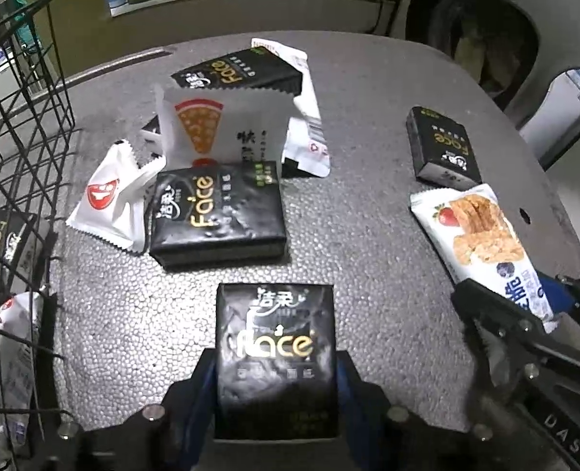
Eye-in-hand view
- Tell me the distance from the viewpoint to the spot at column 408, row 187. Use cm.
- 18.0 cm.
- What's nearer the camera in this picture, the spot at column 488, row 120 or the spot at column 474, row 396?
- The spot at column 474, row 396.
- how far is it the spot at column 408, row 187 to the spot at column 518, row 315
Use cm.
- 10.4 cm.
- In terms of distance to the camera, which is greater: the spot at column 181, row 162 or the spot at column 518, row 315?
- The spot at column 181, row 162.
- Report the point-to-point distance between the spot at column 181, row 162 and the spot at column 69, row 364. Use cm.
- 11.9 cm.
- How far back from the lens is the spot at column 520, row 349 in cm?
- 9.0 cm.
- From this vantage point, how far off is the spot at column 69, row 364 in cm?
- 10.8 cm.
